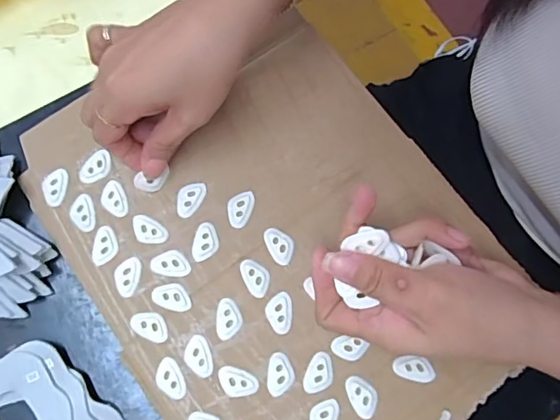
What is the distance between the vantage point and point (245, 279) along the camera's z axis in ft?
1.114

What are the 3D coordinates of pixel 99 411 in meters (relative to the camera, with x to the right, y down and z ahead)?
(-0.111, 0.123, 0.315)

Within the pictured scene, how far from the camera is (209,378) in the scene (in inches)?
12.79

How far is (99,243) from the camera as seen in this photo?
1.114 feet

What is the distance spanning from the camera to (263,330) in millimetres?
334

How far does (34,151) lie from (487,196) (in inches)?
15.35

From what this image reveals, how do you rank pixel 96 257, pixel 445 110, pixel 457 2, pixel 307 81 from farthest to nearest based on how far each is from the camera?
1. pixel 457 2
2. pixel 445 110
3. pixel 307 81
4. pixel 96 257

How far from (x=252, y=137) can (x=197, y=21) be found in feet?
0.320

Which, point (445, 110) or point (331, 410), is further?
point (445, 110)

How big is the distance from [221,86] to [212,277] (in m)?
0.124

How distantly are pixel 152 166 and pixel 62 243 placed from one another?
8.1 centimetres

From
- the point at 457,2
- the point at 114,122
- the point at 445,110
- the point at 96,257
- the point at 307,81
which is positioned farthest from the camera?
the point at 457,2

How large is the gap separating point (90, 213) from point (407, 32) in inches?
42.90

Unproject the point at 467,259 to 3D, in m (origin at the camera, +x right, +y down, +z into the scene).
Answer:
(0.104, 0.027, 0.288)

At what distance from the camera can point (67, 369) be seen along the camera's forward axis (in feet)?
1.042

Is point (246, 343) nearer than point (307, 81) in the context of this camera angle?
Yes

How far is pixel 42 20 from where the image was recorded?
40.2cm

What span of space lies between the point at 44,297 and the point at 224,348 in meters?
0.122

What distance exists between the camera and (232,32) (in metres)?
0.289

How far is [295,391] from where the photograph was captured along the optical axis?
12.83 inches

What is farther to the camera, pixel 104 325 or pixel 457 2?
pixel 457 2

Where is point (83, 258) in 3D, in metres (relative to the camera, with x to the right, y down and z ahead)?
(-0.130, 0.032, 0.339)

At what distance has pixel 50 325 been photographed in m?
0.331
